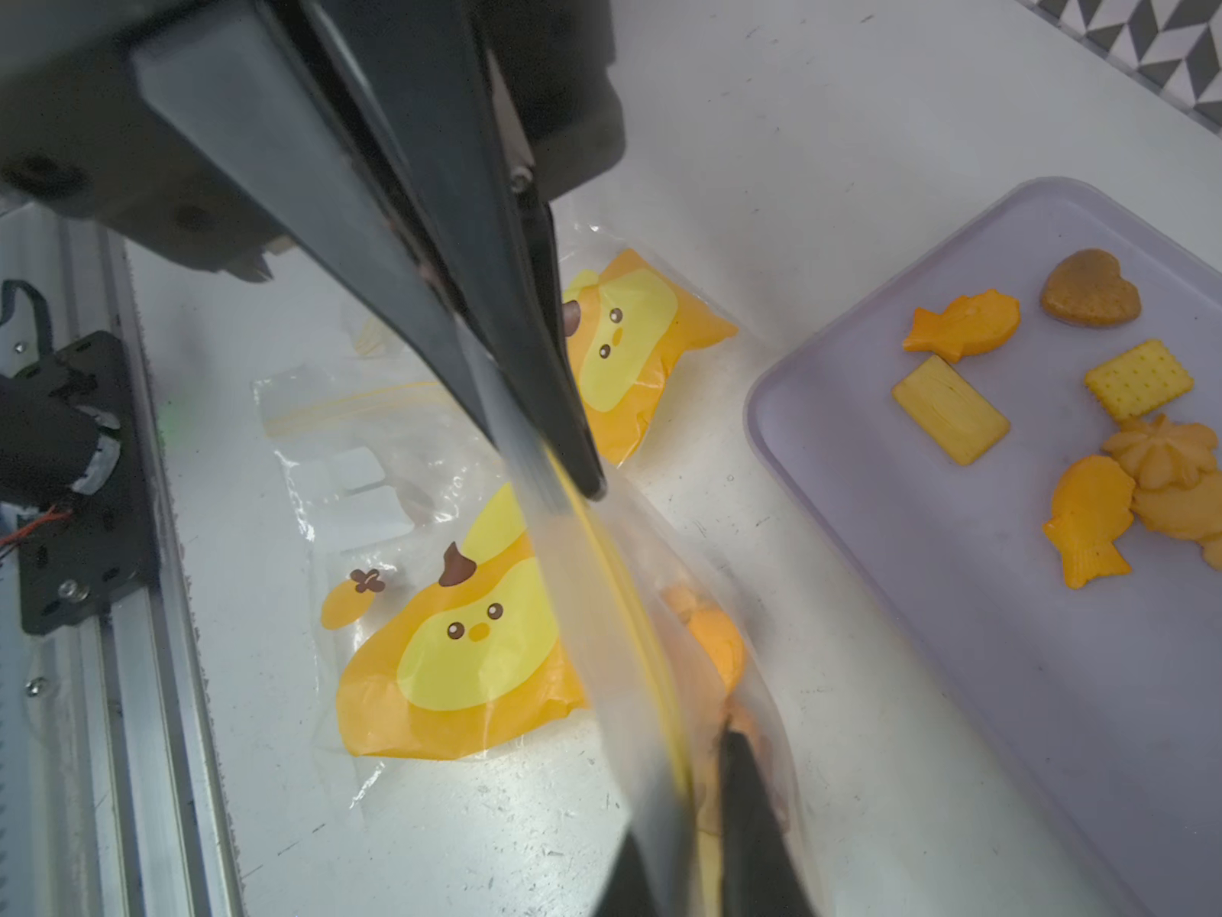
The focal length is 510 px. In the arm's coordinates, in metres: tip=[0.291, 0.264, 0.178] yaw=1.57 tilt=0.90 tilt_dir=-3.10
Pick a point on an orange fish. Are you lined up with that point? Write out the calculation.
Orange fish: pixel (976, 322)
Going straight down, the gripper lands at: (690, 747)
Gap right in the picture: about 0.172 m
Gap up in the picture: about 0.210 m
Picture right, in the arm's axes = (cos(yaw), sin(yaw)) = (cos(1.57), sin(1.57)) = (0.001, 1.000)
Picture up, in the arm's axes = (-sin(yaw), cos(yaw)) = (-1.000, 0.001)
Move = gap right * picture right + gap up * picture up = 0.172 * (0.001, 1.000) + 0.210 * (-1.000, 0.001) = (-0.210, 0.172) m
Target = tip + move = (0.291, 0.264) + (-0.210, 0.172) = (0.081, 0.436) m
Distance to move = sqrt((-0.210)^2 + 0.172^2) = 0.271 m
Lined up (within 0.02 m)? 0.271 >= 0.02, so no
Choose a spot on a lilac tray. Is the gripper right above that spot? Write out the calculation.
Lilac tray: pixel (1164, 695)
Going straight down, the gripper lands at: (690, 747)
Gap right in the picture: about 0.217 m
Gap up in the picture: about 0.021 m
Picture right, in the arm's axes = (cos(yaw), sin(yaw)) = (cos(1.57), sin(1.57)) = (0.001, 1.000)
Picture up, in the arm's axes = (-sin(yaw), cos(yaw)) = (-1.000, 0.001)
Move = gap right * picture right + gap up * picture up = 0.217 * (0.001, 1.000) + 0.021 * (-1.000, 0.001) = (-0.021, 0.217) m
Target = tip + move = (0.291, 0.264) + (-0.021, 0.217) = (0.270, 0.481) m
Distance to move = sqrt((-0.021)^2 + 0.217^2) = 0.218 m
Lined up (within 0.02 m)? 0.218 >= 0.02, so no
